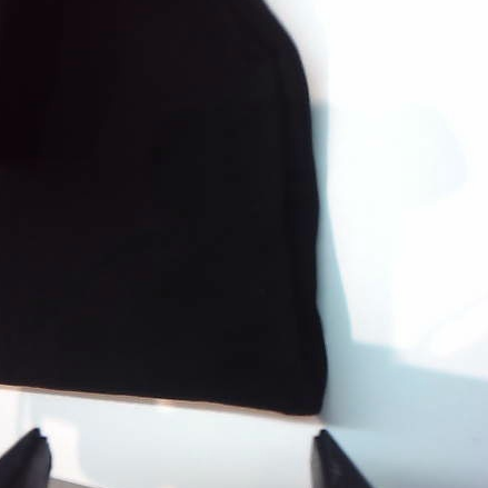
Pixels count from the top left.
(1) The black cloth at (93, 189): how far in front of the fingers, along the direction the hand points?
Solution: I'd say 93 millimetres.
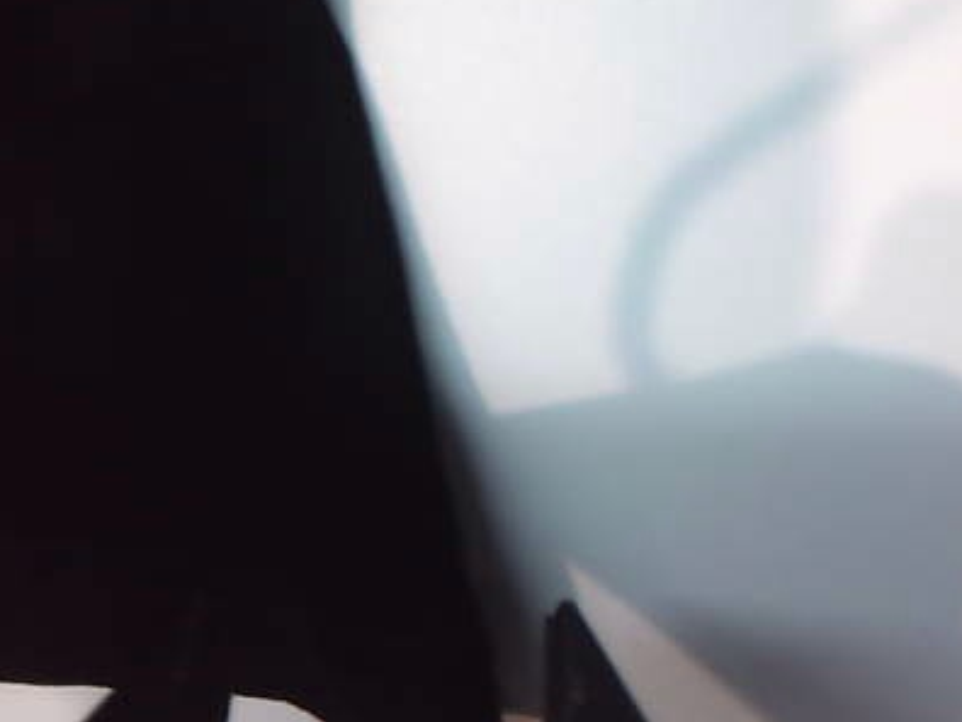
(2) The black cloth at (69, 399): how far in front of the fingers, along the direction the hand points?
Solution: I'd say 50 millimetres.
